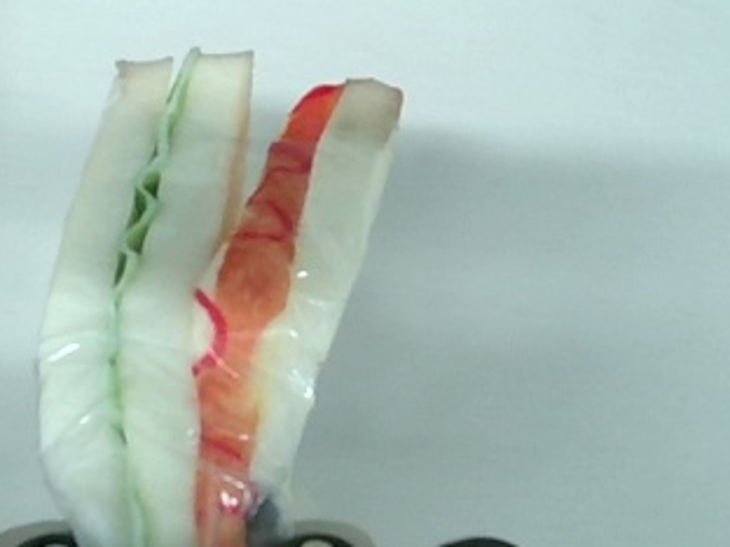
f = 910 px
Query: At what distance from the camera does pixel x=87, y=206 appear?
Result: 13.9 cm
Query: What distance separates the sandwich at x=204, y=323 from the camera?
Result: 13.5 cm
